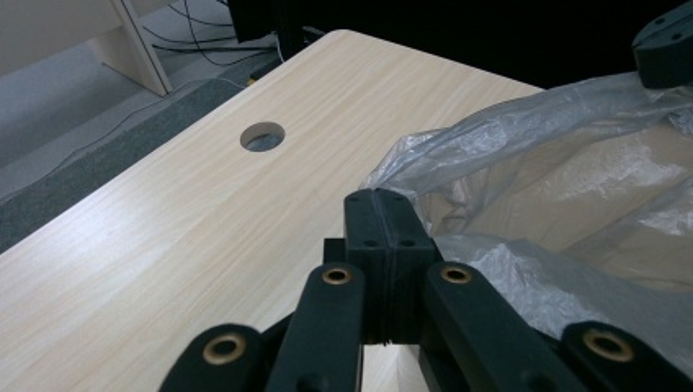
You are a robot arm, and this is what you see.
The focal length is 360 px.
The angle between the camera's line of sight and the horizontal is 51 deg.
